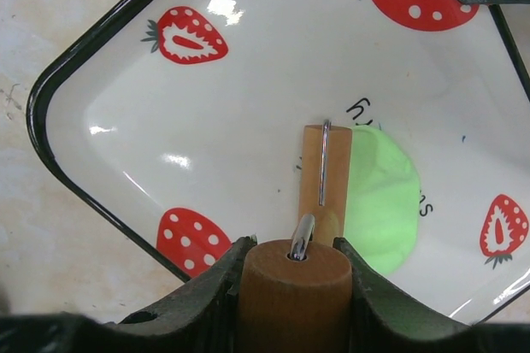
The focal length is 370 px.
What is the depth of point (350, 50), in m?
0.228
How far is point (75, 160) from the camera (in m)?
0.220
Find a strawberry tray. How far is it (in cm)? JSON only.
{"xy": [174, 102], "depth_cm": 21.8}
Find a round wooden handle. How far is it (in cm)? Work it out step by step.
Position in the image: (295, 293)
Endpoints: (237, 317), (348, 325)
Apparent span = sqrt((348 - 237)**2 + (325 - 317)**2) = 111 px
Physical span ~ 3.0 cm
Depth = focal length * physical span / apparent span = 370 * 3.0 / 111 = 10.0 cm
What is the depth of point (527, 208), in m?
0.309
